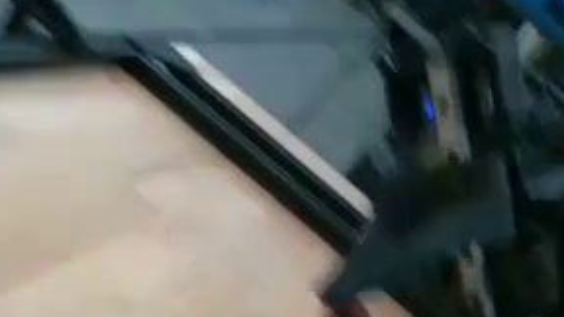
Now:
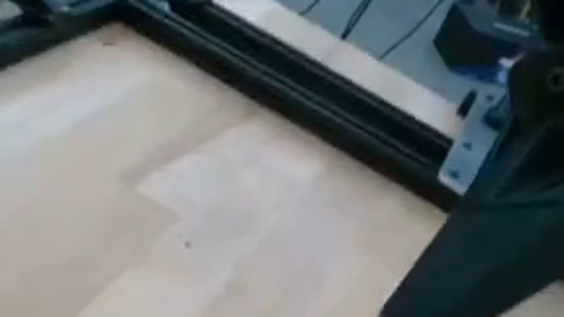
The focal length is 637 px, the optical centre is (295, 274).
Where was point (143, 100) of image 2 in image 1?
[140, 127]
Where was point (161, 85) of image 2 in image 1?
[153, 120]
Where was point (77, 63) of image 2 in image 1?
[91, 87]
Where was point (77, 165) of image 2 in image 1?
[88, 155]
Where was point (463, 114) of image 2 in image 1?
[375, 206]
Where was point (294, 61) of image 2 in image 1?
[256, 132]
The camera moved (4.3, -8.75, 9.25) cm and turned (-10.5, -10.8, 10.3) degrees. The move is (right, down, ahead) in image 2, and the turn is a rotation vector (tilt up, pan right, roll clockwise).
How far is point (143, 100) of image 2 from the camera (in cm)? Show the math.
Match in image 1: (140, 127)
Lens distortion: small
Corrected for the turn = (140, 127) rotated by (10.5, 10.8, -10.3) degrees = (223, 25)
Parallax in x = 223 - 143 = 80 px
Pixels from centre = 223 - 295 = -72 px
Depth = (focal length * move right - pixels from centre * move ahead) / parallax = (637 * 4.3 - (-72) * 9.25) / 80 = (2739.1 - (-666)) / 80 = 3405.1 / 80 = 42.6 cm
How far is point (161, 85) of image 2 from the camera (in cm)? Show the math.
Match in image 1: (153, 120)
Lens distortion: small
Corrected for the turn = (153, 120) rotated by (10.5, 10.8, -10.3) degrees = (234, 15)
Parallax in x = 234 - 161 = 73 px
Pixels from centre = 234 - 295 = -61 px
Depth = (focal length * move right - pixels from centre * move ahead) / parallax = (637 * 4.3 - (-61) * 9.25) / 73 = (2739.1 - (-564.25)) / 73 = 3303.35 / 73 = 45.3 cm
